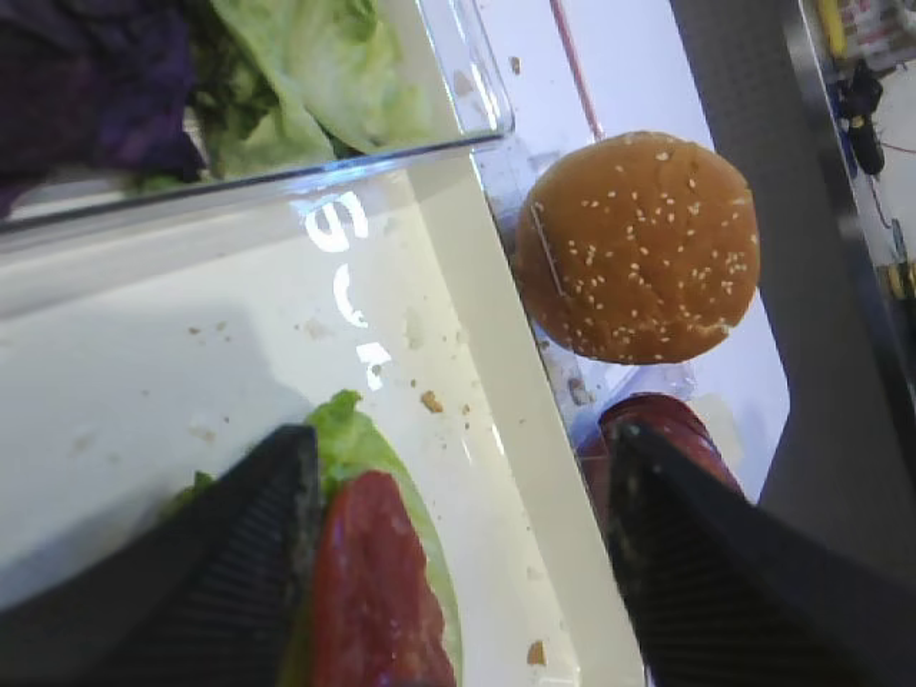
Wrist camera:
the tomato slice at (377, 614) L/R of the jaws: Left.
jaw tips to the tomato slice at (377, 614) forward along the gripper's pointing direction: 13 millimeters.
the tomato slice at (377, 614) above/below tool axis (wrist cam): Down 45 millimeters.
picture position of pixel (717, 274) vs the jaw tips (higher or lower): Higher.
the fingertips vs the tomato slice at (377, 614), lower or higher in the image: Higher.
